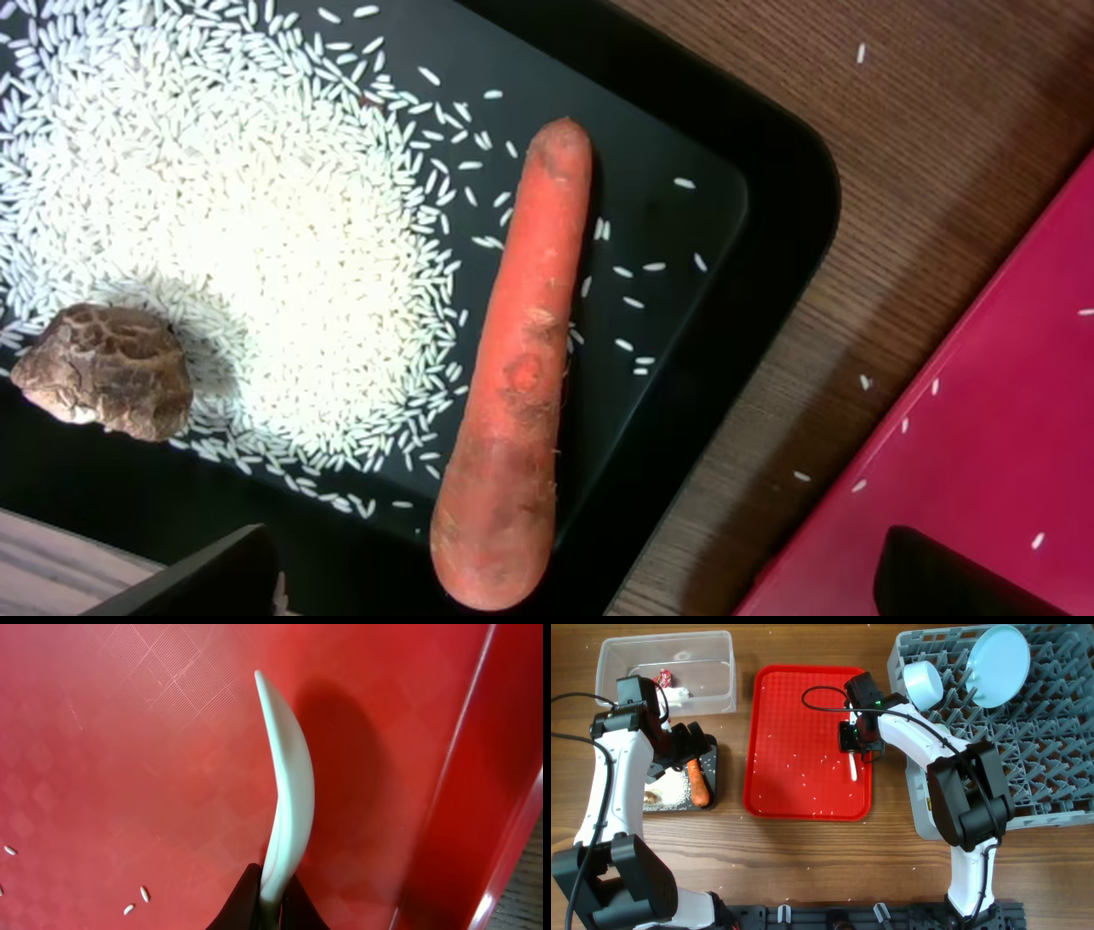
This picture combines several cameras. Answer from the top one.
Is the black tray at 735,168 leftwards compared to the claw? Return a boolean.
False
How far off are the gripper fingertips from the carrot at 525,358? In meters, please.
About 0.092 m.
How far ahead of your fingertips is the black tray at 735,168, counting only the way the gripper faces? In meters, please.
About 0.126 m.
